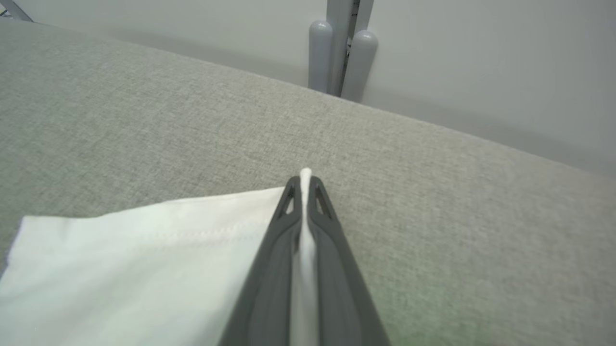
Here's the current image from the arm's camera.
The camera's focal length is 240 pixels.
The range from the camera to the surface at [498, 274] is 11.5 cm.
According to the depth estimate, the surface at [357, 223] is 12.2 cm from the camera.
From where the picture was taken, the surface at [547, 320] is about 10.5 cm away.
